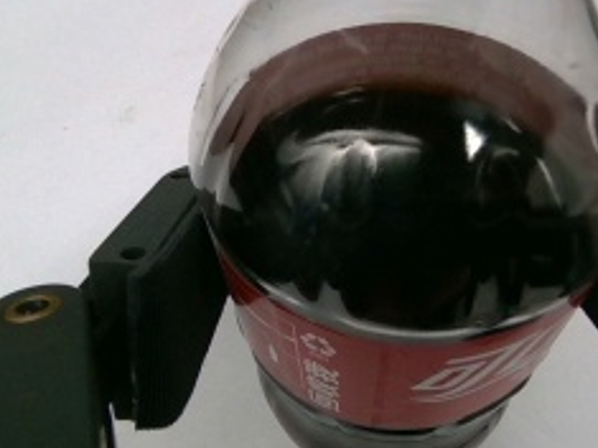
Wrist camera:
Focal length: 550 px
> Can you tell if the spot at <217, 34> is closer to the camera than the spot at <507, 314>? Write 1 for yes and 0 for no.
0
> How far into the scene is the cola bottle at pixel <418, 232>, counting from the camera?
approximately 6.1 centimetres
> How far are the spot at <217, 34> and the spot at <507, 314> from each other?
approximately 27.5 centimetres
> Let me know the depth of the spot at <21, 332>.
approximately 7.0 centimetres
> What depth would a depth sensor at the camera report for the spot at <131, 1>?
approximately 32.3 centimetres
